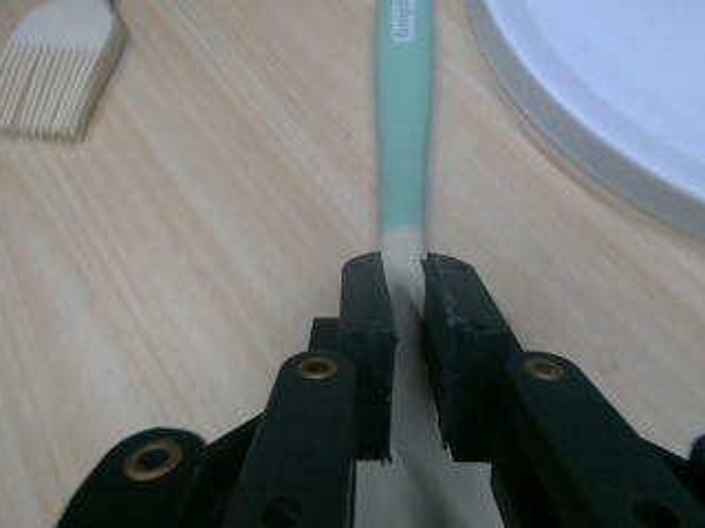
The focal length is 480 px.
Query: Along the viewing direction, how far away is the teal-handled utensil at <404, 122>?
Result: It's 13.3 centimeters away.
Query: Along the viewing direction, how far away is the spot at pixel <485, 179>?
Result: It's 13.0 centimeters away.
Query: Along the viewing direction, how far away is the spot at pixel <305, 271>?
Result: It's 12.2 centimeters away.
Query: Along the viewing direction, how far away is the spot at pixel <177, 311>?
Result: It's 12.0 centimeters away.
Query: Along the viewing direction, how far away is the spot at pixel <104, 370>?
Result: It's 11.6 centimeters away.
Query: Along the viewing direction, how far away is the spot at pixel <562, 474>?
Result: It's 5.0 centimeters away.
